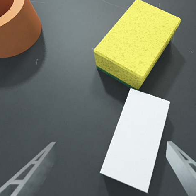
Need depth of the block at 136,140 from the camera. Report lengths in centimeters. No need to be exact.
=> approximately 15 cm
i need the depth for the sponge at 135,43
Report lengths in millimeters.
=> approximately 172 mm
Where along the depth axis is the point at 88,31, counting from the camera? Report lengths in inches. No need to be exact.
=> approximately 9 in
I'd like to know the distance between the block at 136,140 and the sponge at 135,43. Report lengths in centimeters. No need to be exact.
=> approximately 11 cm
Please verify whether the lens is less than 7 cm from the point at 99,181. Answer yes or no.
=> no
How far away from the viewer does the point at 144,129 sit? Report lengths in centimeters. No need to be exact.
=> approximately 15 cm
